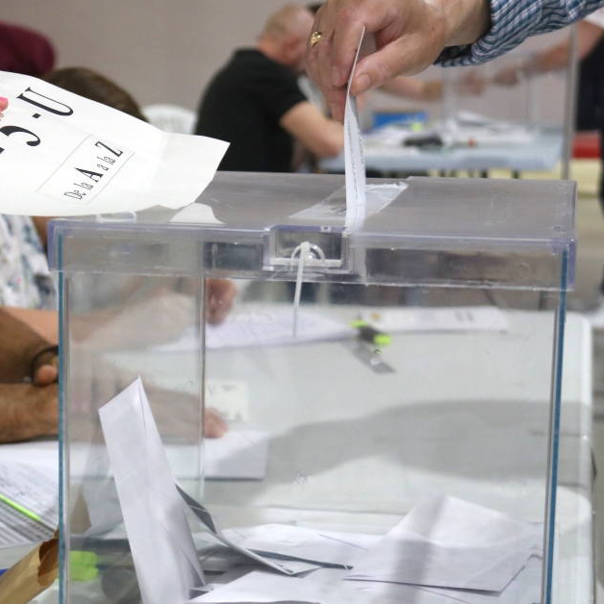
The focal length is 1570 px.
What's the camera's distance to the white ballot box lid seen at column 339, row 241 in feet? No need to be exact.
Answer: Close to 4 feet.
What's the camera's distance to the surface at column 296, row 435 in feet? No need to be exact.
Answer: Close to 5 feet.
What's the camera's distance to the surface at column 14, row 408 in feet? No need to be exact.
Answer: Close to 6 feet.
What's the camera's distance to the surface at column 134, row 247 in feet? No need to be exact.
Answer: Close to 4 feet.
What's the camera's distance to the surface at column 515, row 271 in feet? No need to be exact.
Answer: Close to 4 feet.
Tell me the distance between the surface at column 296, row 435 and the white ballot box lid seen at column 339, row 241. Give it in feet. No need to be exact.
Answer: They're about 1 foot apart.
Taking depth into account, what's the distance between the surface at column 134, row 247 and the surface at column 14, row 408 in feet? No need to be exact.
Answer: Somewhere around 2 feet.
